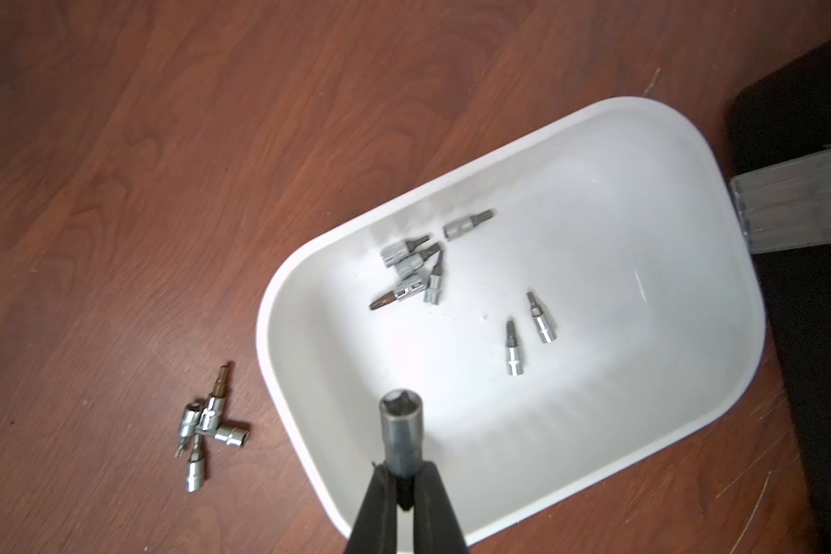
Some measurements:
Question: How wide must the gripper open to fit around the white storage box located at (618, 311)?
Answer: Maybe 0.167 m.

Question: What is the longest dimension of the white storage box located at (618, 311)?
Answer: 0.251 m or so.

